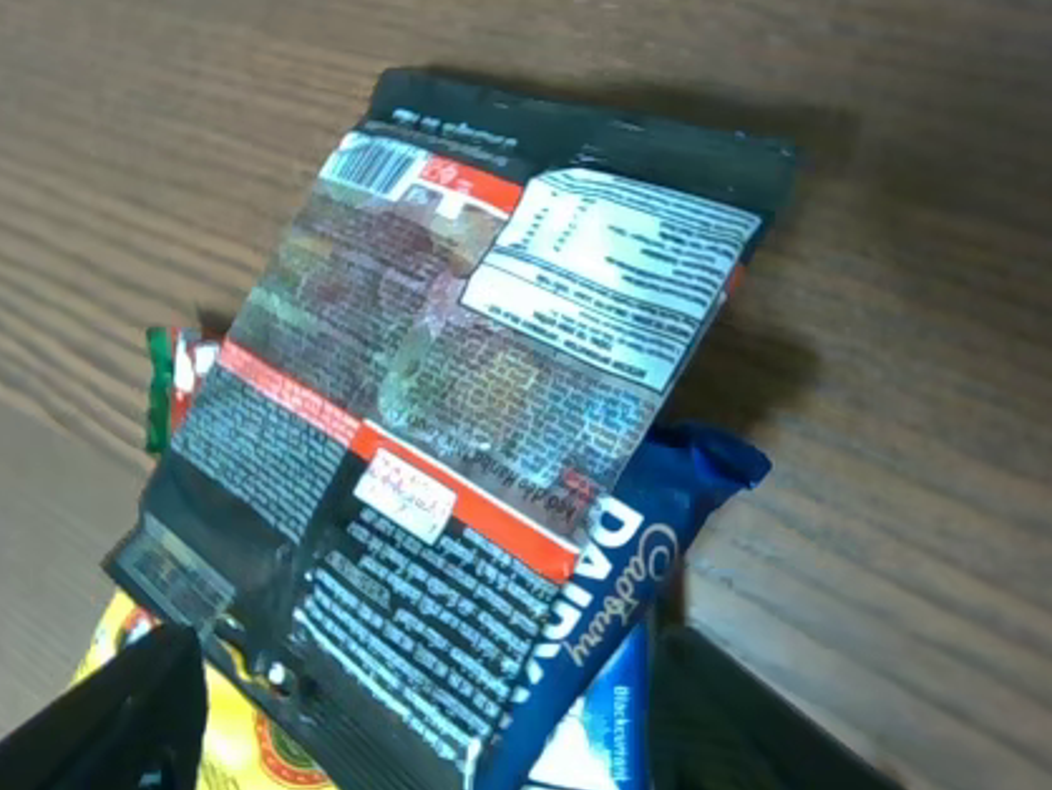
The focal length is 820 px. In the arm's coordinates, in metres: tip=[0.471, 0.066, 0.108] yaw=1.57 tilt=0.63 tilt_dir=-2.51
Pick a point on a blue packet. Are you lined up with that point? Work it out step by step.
Blue packet: at (630, 642)
Where the gripper would land if lowered vertically: (550, 567)
Gap right in the image ~ 0.011 m
Gap up in the image ~ -0.019 m
Image right, in the arm's axes = (cos(yaw), sin(yaw)) = (cos(1.57), sin(1.57)) = (0.001, 1.000)
Image up, in the arm's axes = (-sin(yaw), cos(yaw)) = (-1.000, 0.001)
Move = gap right * image right + gap up * image up = 0.011 * (0.001, 1.000) + (-0.019) * (-1.000, 0.001) = (0.019, 0.011) m
Goal = tip + move = (0.471, 0.066) + (0.019, 0.011) = (0.490, 0.077) m
Distance to move = sqrt(0.019**2 + 0.011**2) = 0.022 m
Lined up (within 0.02 m)? 0.022 >= 0.02, so no
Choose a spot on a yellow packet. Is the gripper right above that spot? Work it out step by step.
Yellow packet: at (225, 756)
Where the gripper would land if lowered vertically: (550, 567)
Gap right in the image ~ -0.083 m
Gap up in the image ~ -0.055 m
Image right, in the arm's axes = (cos(yaw), sin(yaw)) = (cos(1.57), sin(1.57)) = (0.001, 1.000)
Image up, in the arm's axes = (-sin(yaw), cos(yaw)) = (-1.000, 0.001)
Move = gap right * image right + gap up * image up = -0.083 * (0.001, 1.000) + (-0.055) * (-1.000, 0.001) = (0.055, -0.083) m
Goal = tip + move = (0.471, 0.066) + (0.055, -0.083) = (0.526, -0.017) m
Distance to move = sqrt(0.055**2 + (-0.083)**2) = 0.100 m
Lined up (within 0.02 m)? 0.100 >= 0.02, so no
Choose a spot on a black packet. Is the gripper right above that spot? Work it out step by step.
Black packet: at (464, 403)
Where the gripper would land if lowered vertically: (550, 567)
Gap right in the image ~ -0.022 m
Gap up in the image ~ 0.031 m
Image right, in the arm's axes = (cos(yaw), sin(yaw)) = (cos(1.57), sin(1.57)) = (0.001, 1.000)
Image up, in the arm's axes = (-sin(yaw), cos(yaw)) = (-1.000, 0.001)
Move = gap right * image right + gap up * image up = -0.022 * (0.001, 1.000) + 0.031 * (-1.000, 0.001) = (-0.031, -0.022) m
Goal = tip + move = (0.471, 0.066) + (-0.031, -0.022) = (0.440, 0.044) m
Distance to move = sqrt((-0.031)**2 + (-0.022)**2) = 0.038 m
Lined up (within 0.02 m)? 0.038 >= 0.02, so no
